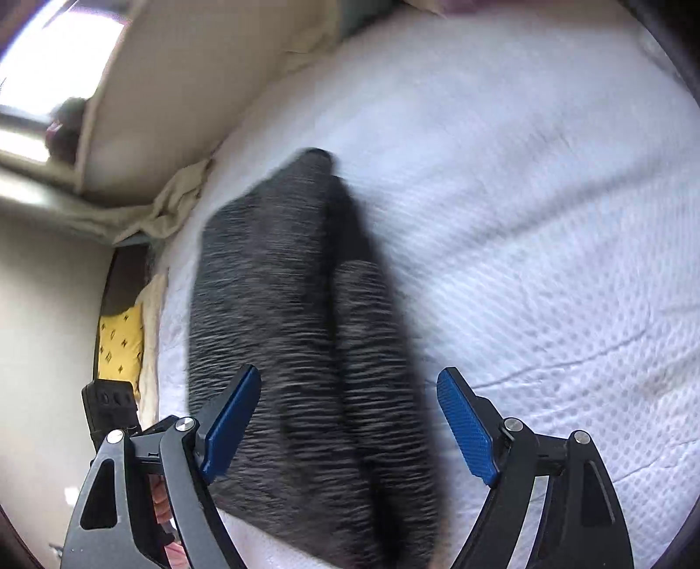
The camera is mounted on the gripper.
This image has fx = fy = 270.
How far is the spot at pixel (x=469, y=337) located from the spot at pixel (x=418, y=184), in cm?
10.4 centimetres.
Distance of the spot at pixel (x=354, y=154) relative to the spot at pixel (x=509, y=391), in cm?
21.5 centimetres.
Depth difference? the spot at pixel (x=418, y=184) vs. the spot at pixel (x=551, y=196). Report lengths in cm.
6.0 centimetres.
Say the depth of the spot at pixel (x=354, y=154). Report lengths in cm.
21.5 centimetres.
